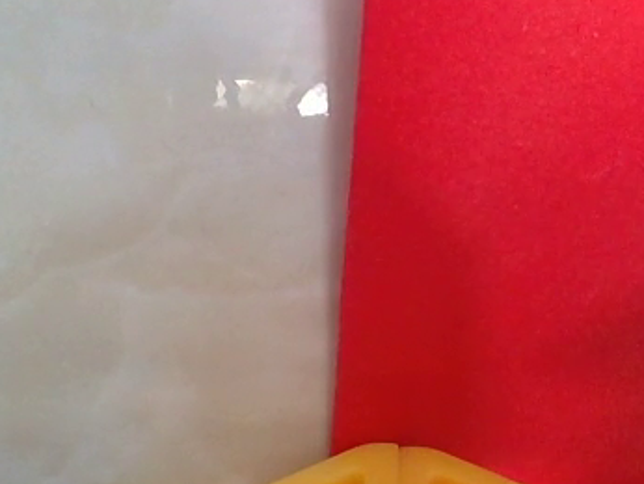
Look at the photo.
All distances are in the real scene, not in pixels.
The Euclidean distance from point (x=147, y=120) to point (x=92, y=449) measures 4 centimeters.
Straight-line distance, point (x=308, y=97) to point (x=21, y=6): 3 centimeters.
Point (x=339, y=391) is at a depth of 9 centimeters.
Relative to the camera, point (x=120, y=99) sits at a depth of 7 centimeters.
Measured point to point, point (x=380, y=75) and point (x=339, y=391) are 4 centimeters apart.
